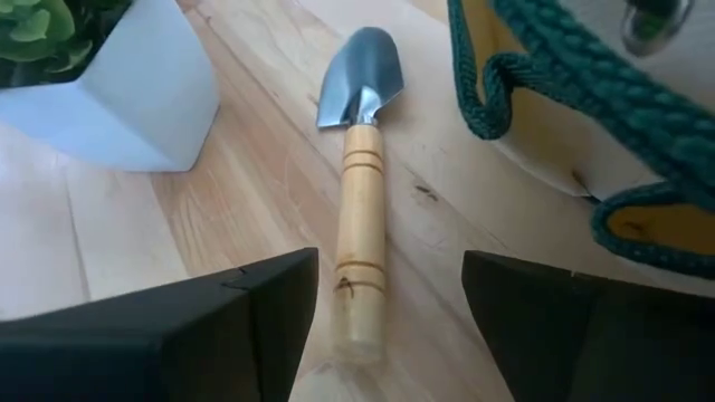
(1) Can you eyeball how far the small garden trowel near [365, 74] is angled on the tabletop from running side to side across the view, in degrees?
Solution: 85 deg
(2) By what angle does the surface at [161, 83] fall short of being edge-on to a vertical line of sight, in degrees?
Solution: 10 deg
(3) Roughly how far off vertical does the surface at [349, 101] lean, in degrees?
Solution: 70 deg
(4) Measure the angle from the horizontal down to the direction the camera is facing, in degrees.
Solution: 58 deg
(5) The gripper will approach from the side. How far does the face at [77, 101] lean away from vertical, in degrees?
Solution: 7 deg
